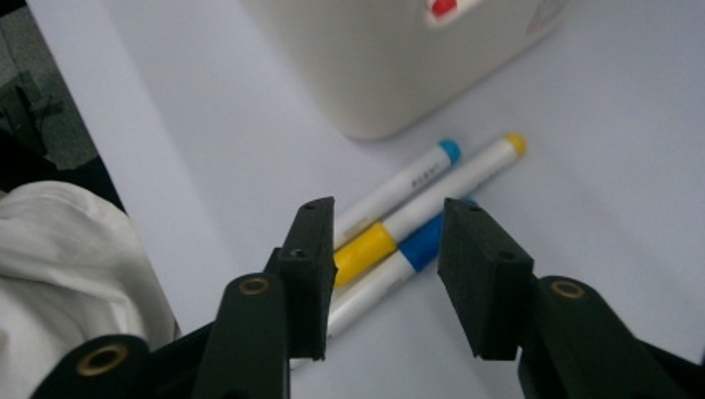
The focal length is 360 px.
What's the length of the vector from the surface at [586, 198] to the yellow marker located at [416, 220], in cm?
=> 9.2 centimeters
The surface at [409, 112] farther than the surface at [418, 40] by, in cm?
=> 5.7 centimeters
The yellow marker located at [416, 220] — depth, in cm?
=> 19.1 centimeters
